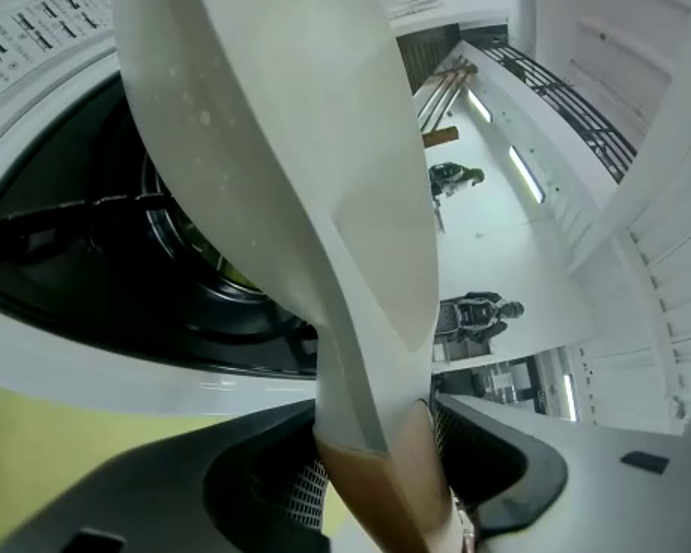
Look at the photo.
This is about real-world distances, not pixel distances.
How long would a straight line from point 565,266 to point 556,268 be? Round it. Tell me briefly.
It's about 14 cm.
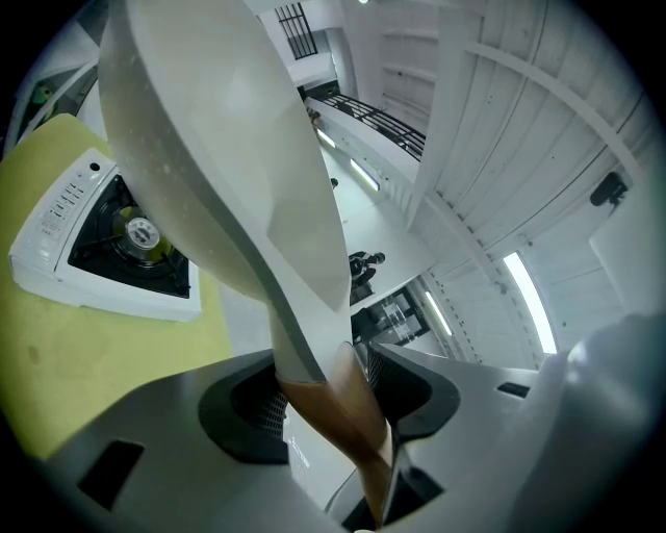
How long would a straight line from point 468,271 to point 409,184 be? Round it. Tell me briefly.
It's about 176 cm.
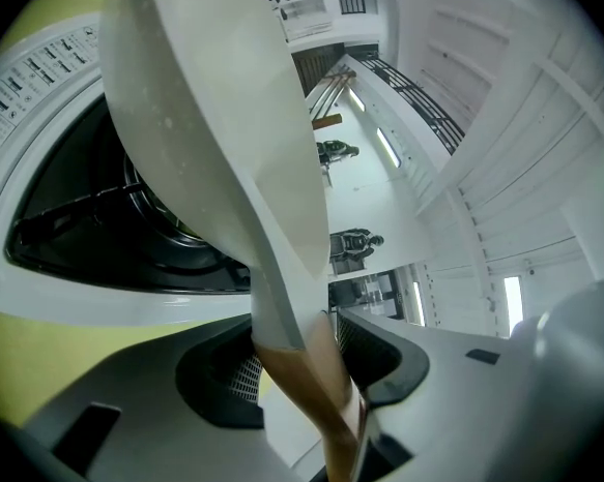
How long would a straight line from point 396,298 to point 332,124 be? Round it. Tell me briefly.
It's about 543 cm.
